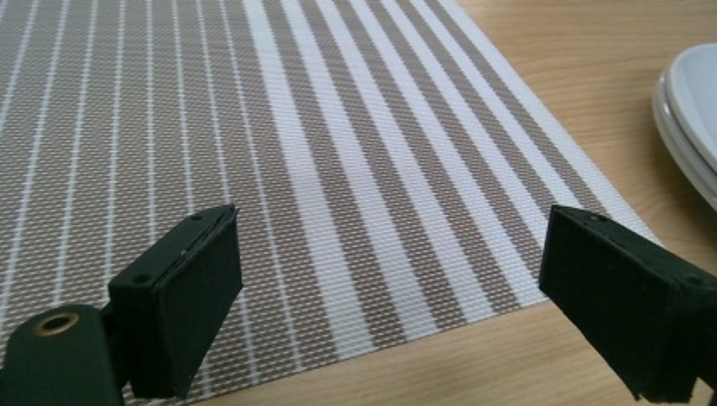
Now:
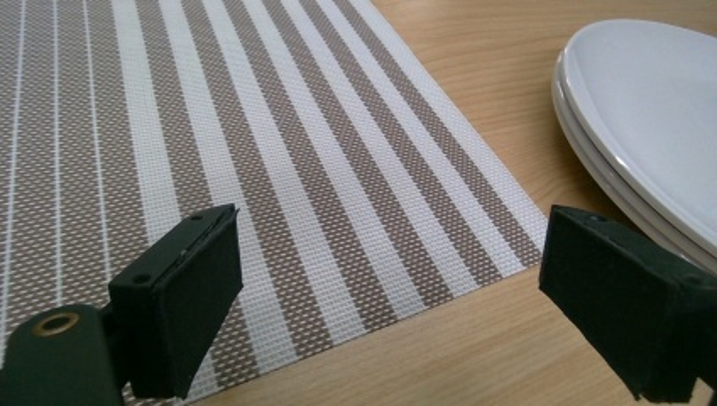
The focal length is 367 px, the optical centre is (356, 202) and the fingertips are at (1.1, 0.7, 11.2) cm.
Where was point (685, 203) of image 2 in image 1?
out of view
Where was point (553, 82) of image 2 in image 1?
[655, 99]
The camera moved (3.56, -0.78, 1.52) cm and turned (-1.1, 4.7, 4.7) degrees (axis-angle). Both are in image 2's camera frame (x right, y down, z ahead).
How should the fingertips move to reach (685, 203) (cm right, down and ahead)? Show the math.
In image 1: out of view, so can't triangulate
Estimated depth ~ 16.1 cm
Right of the camera ~ 14.6 cm
Down from the camera ~ 0.1 cm
From the fingertips = (right, down, depth) - fingertips = (14.6, 0.1, 16.1) - (1.1, 0.7, 11.2) = (13.5, -0.6, 4.9) cm
Would the fingertips close on that exact spot? no
